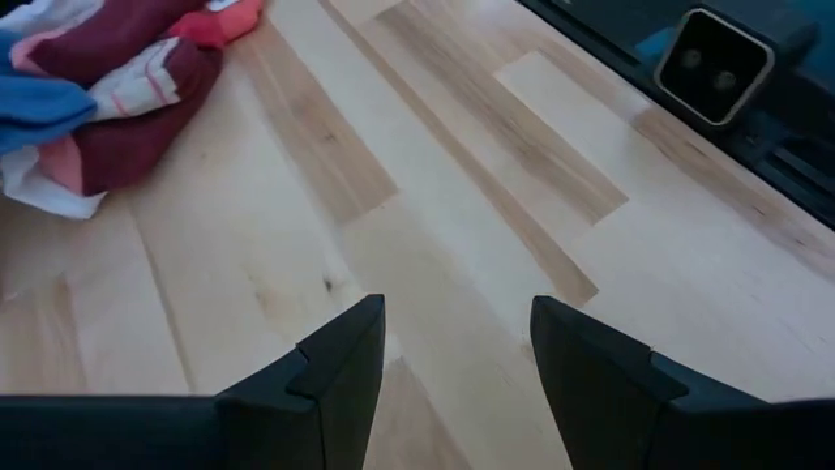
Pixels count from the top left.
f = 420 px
Give the sideways direction in the photo in which the maroon garment seen at x=123, y=144 must be moved to align with the gripper.
A: right
B: left

A

Hey, the gripper's getting a bit close to the white garment seen at x=30, y=188 — which way should it scoot sideways to back off?
A: left
B: right

B

would the gripper's fingertips end up beyond the maroon garment seen at x=123, y=144 after going 6 cm forward?
A: Yes
B: No

B

